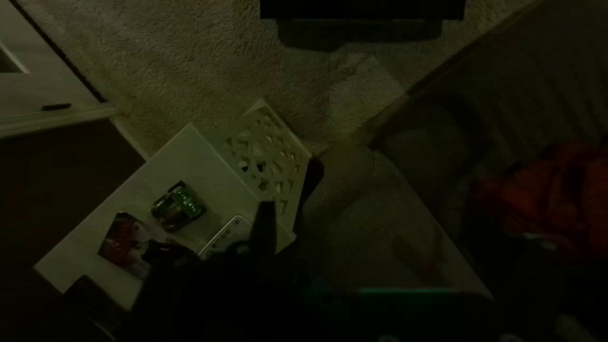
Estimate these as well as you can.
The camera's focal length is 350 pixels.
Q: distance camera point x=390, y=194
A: I'd estimate 740 millimetres.
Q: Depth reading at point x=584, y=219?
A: I'd estimate 728 millimetres.
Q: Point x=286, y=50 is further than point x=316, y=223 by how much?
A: The gap is 519 millimetres.
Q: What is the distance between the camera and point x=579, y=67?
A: 781 millimetres from the camera.
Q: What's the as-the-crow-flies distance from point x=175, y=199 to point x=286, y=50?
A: Looks like 841 millimetres.
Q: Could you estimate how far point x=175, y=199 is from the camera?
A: Around 550 millimetres.
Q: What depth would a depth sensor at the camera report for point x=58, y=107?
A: Its depth is about 1117 millimetres.
